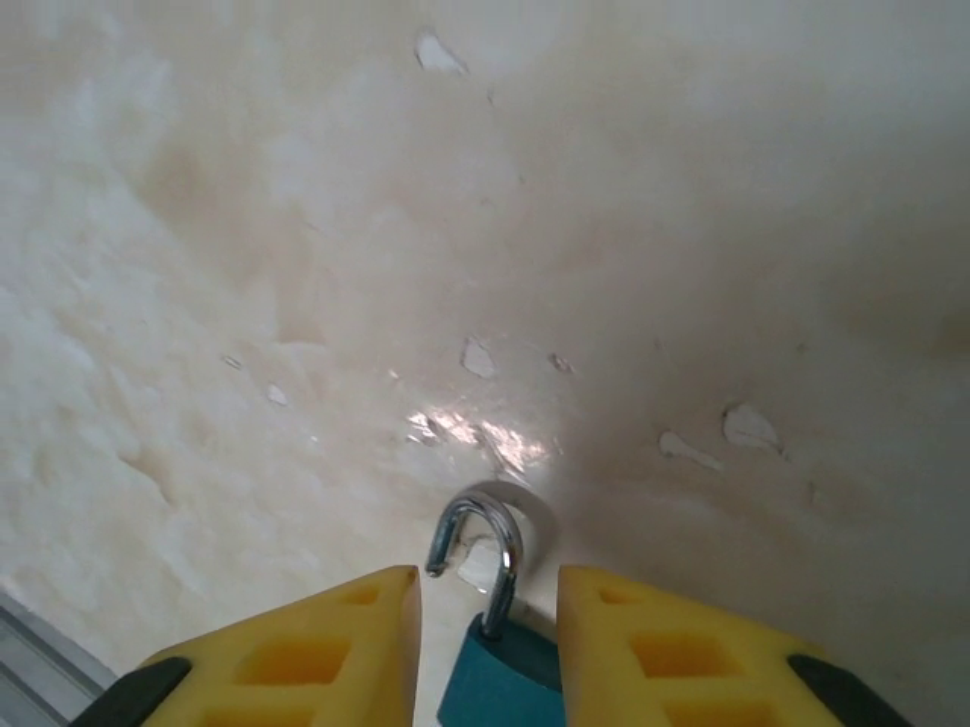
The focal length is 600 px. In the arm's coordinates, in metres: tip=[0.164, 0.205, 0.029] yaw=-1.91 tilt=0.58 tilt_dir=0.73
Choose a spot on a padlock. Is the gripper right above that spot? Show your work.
Padlock: at (500, 685)
Going straight down, the gripper lands at: (542, 543)
Offset right in the picture ~ -0.003 m
Offset up in the picture ~ -0.024 m
Picture right, in the arm's axes = (cos(yaw), sin(yaw)) = (cos(-1.91), sin(-1.91)) = (-0.333, -0.943)
Picture up, in the arm's axes = (-sin(yaw), cos(yaw)) = (0.943, -0.333)
Move = offset right * picture right + offset up * picture up = -0.003 * (-0.333, -0.943) + (-0.024) * (0.943, -0.333) = (-0.022, 0.011) m
Target = tip + move = (0.164, 0.205) + (-0.022, 0.011) = (0.142, 0.216) m
Distance to move = sqrt((-0.022)**2 + 0.011**2) = 0.025 m
Lined up (within 0.02 m)? 0.025 >= 0.02, so no
